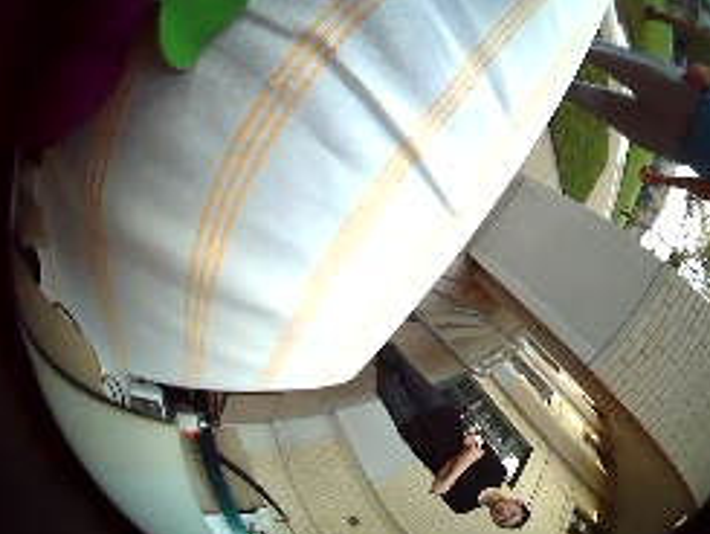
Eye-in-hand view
| sensor-to-point at (482, 399) distance | 3.9 m |
| range to the point at (308, 407) | 2.5 m |
| range to the point at (537, 163) | 1.2 m |
| closer to camera (the point at (554, 253) vs the point at (418, 53)) | the point at (418, 53) |
| depth order the point at (453, 393) vs the point at (415, 181) - farther | the point at (453, 393) |
| dist the point at (308, 407) to the point at (537, 163) | 3.5 m |
